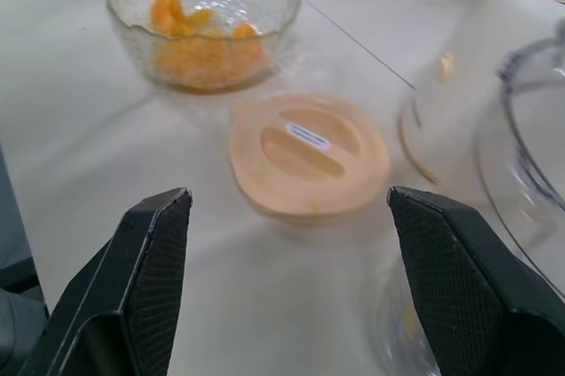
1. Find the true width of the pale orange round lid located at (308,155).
Roughly 12.4 centimetres
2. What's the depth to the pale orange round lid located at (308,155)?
Roughly 30.1 centimetres
